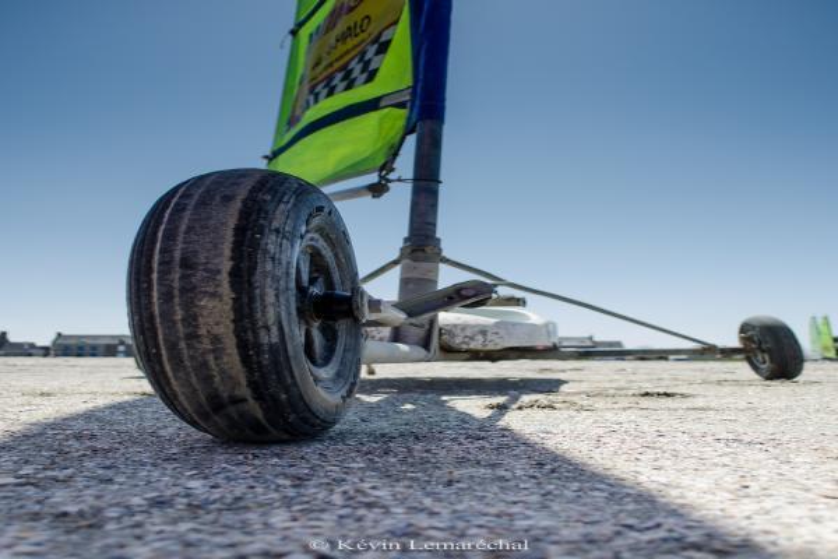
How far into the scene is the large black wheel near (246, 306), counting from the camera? 99.1 cm
